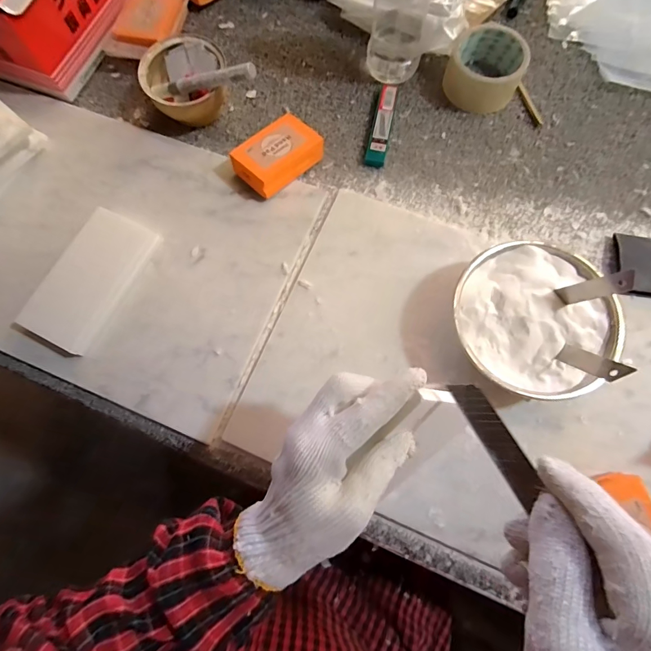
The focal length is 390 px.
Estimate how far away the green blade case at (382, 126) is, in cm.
47.8
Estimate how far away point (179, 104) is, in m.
0.446
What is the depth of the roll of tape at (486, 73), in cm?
47.1
